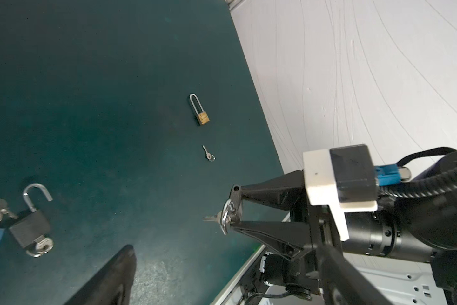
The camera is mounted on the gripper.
Q: Towing the brass padlock at [203, 117] and the black square padlock at [33, 226] away from the lens together, is the brass padlock at [203, 117] the trailing one?
A: No
Q: Sweeping your eyes across this photo in one direction, from which side, right or left, should you start so that the black square padlock at [33, 226] is seen before the brass padlock at [203, 117]?
A: Left
Q: To separate the black square padlock at [33, 226] from the brass padlock at [203, 117] by inserting the gripper between them, on which side of the brass padlock at [203, 117] does it enter in the image, right or left?
A: Left
Q: A robot reported the black square padlock at [33, 226] as the more distant object compared with the brass padlock at [203, 117]. Was that report accurate?
A: No
Q: Looking from the bottom of the picture upward, is the black square padlock at [33, 226] seen earlier than the brass padlock at [203, 117]?
A: Yes
